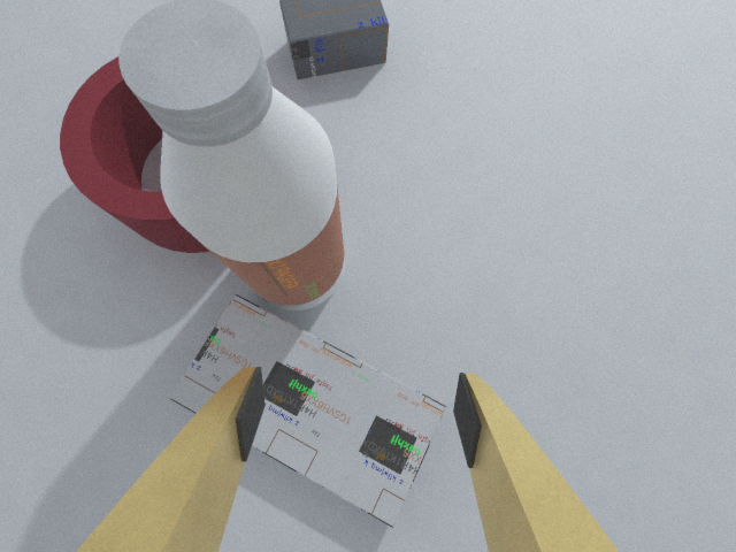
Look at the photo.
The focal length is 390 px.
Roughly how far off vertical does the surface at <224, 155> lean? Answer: 27 degrees
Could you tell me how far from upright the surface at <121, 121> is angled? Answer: 0 degrees
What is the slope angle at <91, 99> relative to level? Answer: 0 degrees
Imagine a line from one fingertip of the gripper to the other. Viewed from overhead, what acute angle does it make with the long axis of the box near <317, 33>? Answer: 16 degrees
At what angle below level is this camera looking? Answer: 74 degrees
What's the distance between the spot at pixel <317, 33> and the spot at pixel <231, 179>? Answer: 7 inches
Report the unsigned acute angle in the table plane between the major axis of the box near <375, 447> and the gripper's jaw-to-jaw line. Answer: 26 degrees
